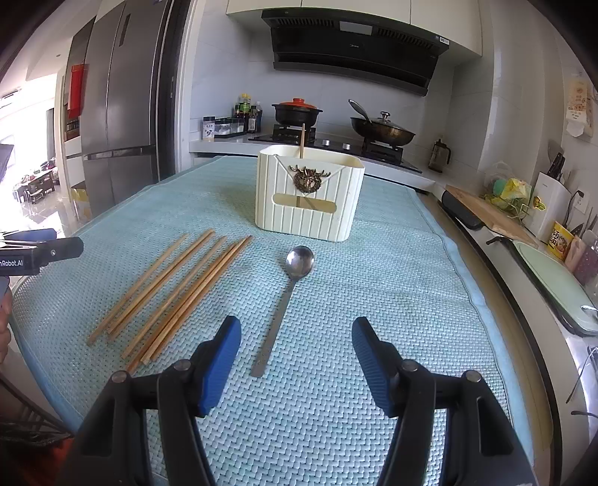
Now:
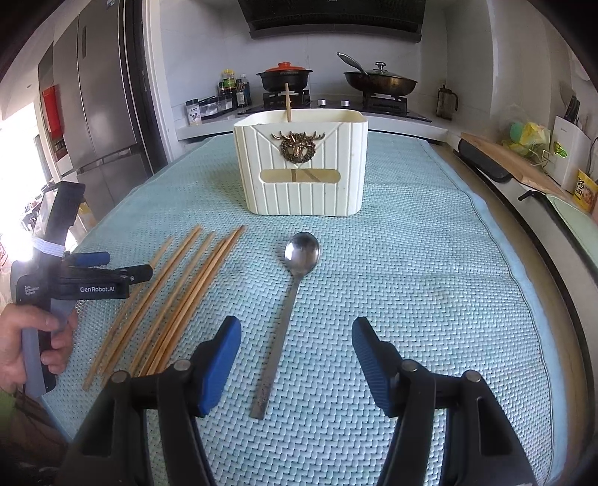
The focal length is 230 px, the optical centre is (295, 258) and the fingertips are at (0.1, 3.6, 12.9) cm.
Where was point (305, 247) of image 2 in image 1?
[303, 257]
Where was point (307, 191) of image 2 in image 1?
[308, 216]
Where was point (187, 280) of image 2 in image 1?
[200, 269]
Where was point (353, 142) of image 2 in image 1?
[351, 183]
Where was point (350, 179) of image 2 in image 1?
[344, 212]
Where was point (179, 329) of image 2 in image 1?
[193, 304]
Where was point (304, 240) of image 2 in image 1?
[303, 251]
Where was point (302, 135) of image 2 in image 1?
[313, 171]
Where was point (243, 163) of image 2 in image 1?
[260, 185]
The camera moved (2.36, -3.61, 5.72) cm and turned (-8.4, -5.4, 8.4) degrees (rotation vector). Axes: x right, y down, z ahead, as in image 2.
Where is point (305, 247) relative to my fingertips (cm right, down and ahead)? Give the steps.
In image 1: (303, 257)
Lens distortion: small
Without the rotation = (303, 257) rotated by (8.4, 5.4, -8.4) degrees = (322, 220)
Disparity in y = 220 - 247 = -27 px
Pixels from centre = 220 - 258 = -38 px
Depth = (focal length · move down - pixels from centre · move ahead) / disparity = (230 · (-3.61) - (-38) · 5.72) / (-27) = (-830.3 - (-217.36)) / (-27) = -612.94 / (-27) = 22.7 cm
Right of the camera = (x - centre x) · depth / focal length = (305 - 295) · 22.7 / 230 = 1.0 cm
Down from the camera = (y - centre y) · depth / focal length = (247 - 258) · 22.7 / 230 = -1.1 cm
From the fingertips = (right, down, depth) - fingertips = (1.0, -1.1, 22.7) - (0.1, 3.6, 12.9) = (0.9, -4.7, 9.8) cm
If I closed now, would that point be between the fingertips? no
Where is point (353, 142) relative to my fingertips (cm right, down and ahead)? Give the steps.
In image 1: (351, 183)
Lens distortion: too large to triangulate
Depth ≈ 22.4 cm
Right of the camera ≈ 6.4 cm
Down from the camera ≈ -12.8 cm
From the fingertips = (right, down, depth) - fingertips = (6.4, -12.8, 22.4) - (0.1, 3.6, 12.9) = (6.3, -16.4, 9.5) cm
If I closed now, would that point be between the fingertips? no
